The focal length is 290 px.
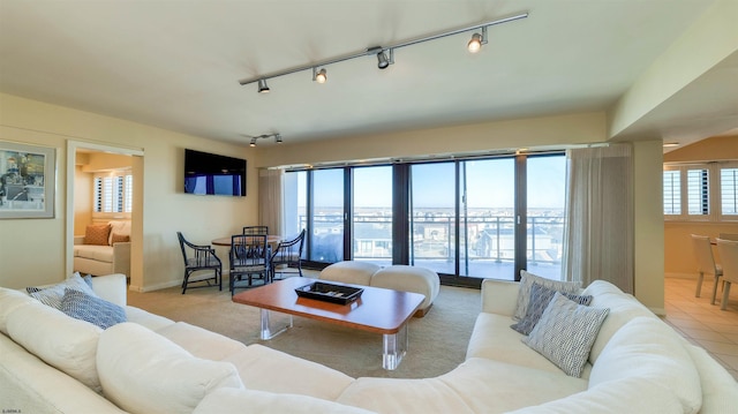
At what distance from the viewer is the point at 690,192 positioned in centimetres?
502

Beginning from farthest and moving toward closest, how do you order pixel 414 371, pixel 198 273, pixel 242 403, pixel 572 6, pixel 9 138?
pixel 198 273, pixel 9 138, pixel 414 371, pixel 572 6, pixel 242 403

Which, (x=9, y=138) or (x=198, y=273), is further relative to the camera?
(x=198, y=273)

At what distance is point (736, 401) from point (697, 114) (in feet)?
9.41

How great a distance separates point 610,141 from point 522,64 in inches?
81.5

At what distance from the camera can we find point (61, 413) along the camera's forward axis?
0.80 m

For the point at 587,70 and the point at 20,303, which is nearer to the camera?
the point at 20,303

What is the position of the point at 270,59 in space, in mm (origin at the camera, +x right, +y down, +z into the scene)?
(-808, -1210, 2355)

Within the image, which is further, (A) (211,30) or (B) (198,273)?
(B) (198,273)

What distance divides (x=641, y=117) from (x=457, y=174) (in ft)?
7.61

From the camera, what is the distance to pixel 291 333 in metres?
2.81

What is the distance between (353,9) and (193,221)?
4.49 meters

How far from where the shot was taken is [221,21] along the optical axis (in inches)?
73.7

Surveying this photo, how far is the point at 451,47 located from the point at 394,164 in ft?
9.32

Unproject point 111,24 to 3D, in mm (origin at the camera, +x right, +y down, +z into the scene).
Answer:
(-1712, -1210, 1909)

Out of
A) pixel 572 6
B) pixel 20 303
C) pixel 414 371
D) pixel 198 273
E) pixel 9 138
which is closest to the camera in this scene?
pixel 20 303

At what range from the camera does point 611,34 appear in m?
1.99

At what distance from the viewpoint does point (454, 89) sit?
2941 millimetres

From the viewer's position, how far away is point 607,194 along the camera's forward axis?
353cm

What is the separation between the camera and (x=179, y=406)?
0.79m

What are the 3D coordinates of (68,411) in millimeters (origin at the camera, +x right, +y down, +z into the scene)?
(-835, 568, 799)

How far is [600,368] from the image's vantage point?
3.78 ft

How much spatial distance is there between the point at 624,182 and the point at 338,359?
3.84 meters
